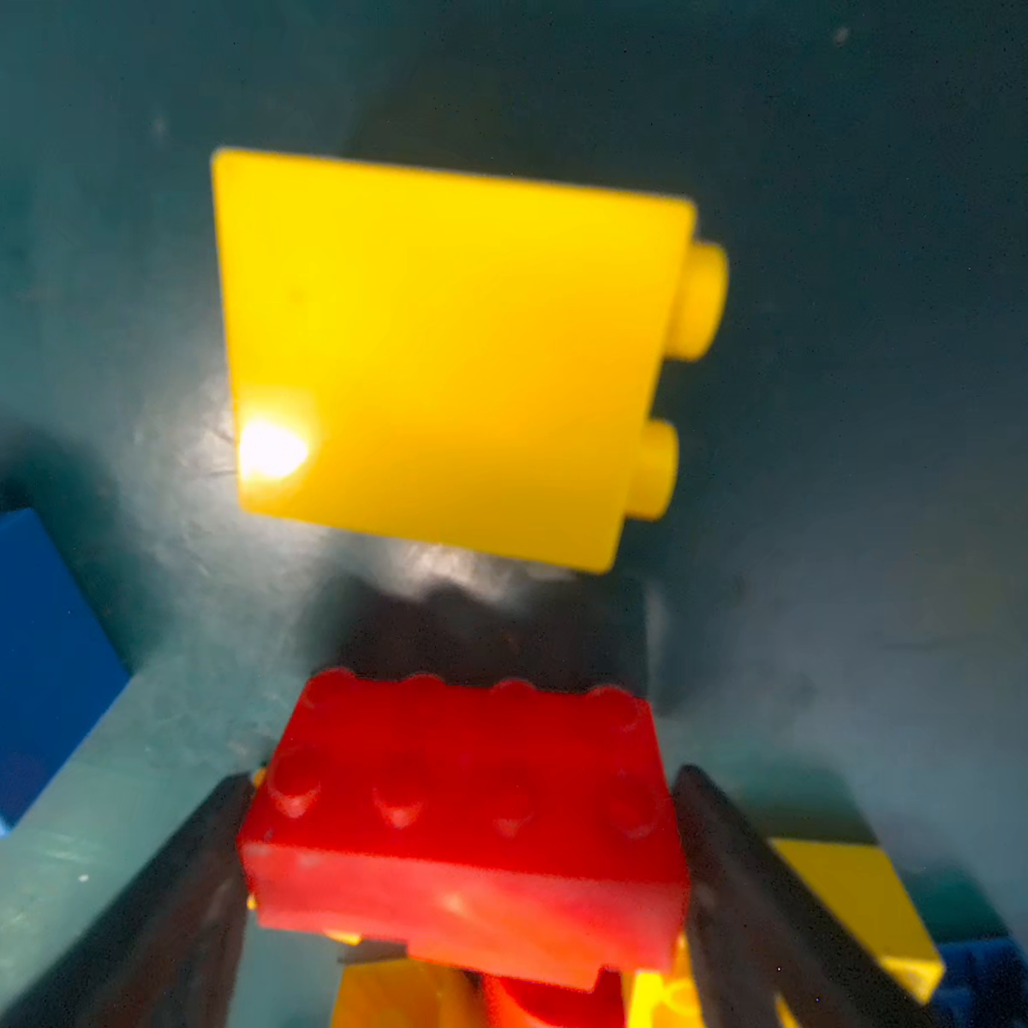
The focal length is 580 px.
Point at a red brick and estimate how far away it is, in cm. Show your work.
Position in the image: (465, 854)
Endpoints: (265, 775), (682, 858)
Size in the image = √((682 - 265)² + (858 - 775)²) = 425 px
True size ≈ 6.0 cm
Depth = focal length · true size / size in the image = 580 · 6.0 / 425 = 8.2 cm
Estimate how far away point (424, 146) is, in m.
0.07
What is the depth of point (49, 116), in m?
0.08
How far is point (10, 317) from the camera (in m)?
0.09
